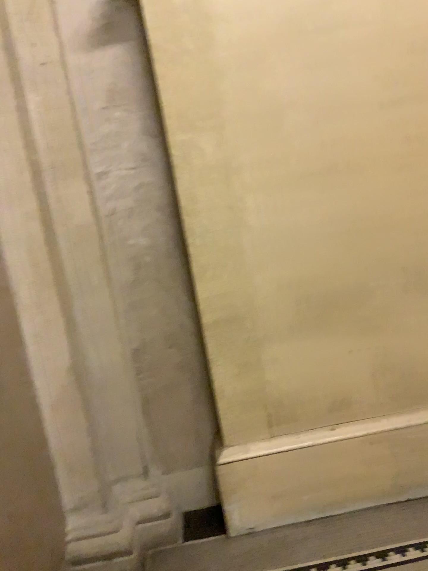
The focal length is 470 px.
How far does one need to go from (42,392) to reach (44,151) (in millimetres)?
1024

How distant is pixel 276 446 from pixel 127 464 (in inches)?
28.7

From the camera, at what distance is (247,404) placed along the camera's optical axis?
217 cm

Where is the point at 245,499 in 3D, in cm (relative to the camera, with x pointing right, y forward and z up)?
(15, 216, -100)

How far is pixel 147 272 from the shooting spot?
232 centimetres

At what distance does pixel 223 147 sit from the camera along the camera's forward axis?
2049 mm

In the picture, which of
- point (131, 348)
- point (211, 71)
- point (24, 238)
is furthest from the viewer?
point (131, 348)

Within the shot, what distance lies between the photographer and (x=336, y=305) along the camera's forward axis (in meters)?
2.16

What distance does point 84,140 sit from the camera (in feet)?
7.31

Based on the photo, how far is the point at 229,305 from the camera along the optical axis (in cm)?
212

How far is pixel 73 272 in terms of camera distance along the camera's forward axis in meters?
2.12

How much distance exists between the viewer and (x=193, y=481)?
2.43 metres

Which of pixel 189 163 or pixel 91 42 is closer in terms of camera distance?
pixel 189 163

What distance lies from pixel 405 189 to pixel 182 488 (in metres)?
1.82

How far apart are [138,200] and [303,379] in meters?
1.14

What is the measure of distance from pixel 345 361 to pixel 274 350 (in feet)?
1.11

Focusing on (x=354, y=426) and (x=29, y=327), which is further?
(x=354, y=426)

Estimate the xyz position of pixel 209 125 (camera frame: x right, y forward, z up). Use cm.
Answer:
(-1, 203, 66)

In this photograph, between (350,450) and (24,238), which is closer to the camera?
(24,238)

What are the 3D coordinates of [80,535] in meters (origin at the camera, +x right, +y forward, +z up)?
(-0.56, 1.99, -1.07)

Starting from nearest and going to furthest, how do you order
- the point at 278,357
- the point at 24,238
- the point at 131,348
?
the point at 24,238, the point at 278,357, the point at 131,348

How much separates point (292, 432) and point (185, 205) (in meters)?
1.15

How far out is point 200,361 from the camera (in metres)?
2.26
